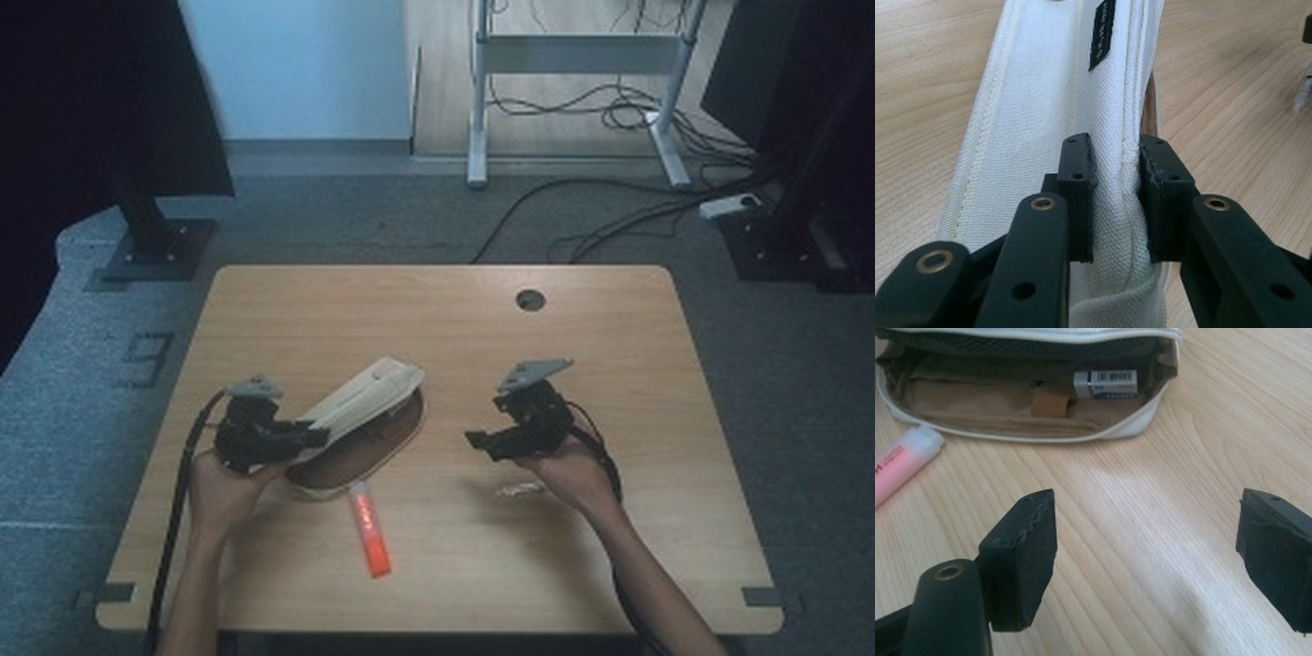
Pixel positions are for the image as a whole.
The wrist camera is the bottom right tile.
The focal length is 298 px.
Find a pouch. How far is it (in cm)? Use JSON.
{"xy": [1133, 424], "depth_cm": 19.6}
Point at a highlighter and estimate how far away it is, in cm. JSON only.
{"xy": [881, 481], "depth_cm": 18.7}
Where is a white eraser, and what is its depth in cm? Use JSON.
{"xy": [1106, 384], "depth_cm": 20.0}
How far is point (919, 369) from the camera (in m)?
0.240
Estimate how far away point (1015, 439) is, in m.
0.203
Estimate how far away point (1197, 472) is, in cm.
18.8
